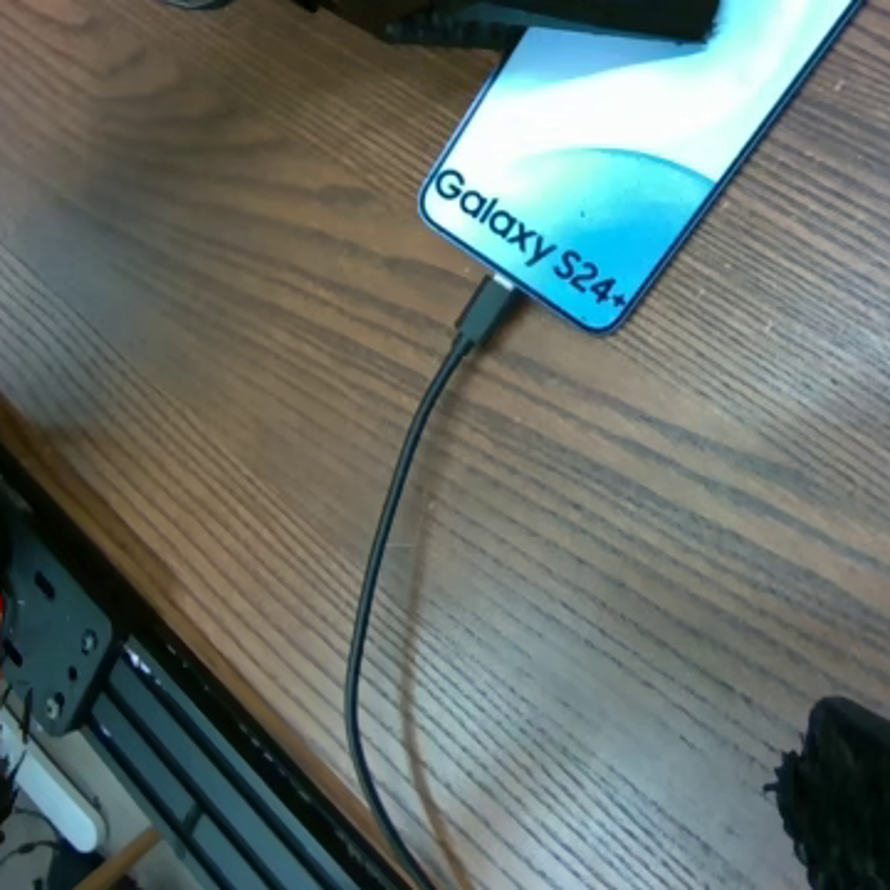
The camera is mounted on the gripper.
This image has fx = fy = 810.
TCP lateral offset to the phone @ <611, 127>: 6 centimeters right
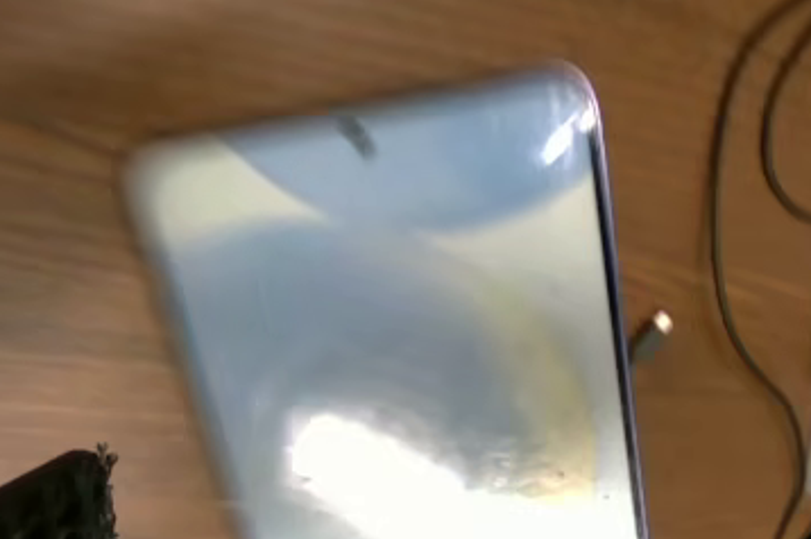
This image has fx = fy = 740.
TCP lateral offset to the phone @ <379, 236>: 4 centimeters left
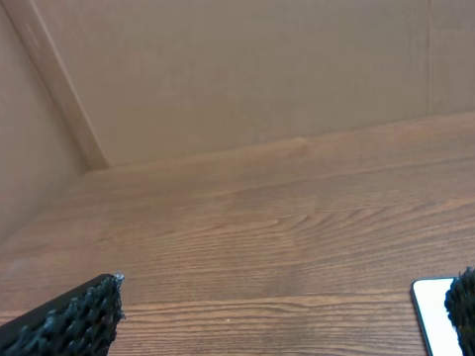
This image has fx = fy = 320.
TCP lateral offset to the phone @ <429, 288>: 13 centimeters right
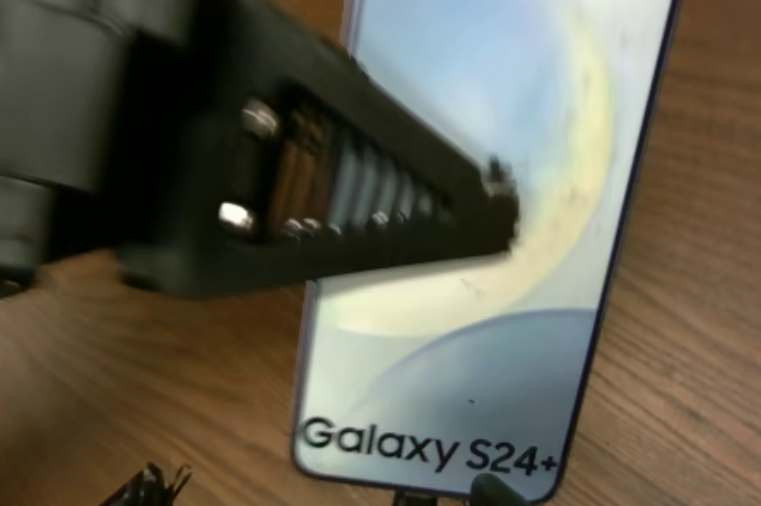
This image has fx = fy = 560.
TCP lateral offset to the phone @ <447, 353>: 3 centimeters right
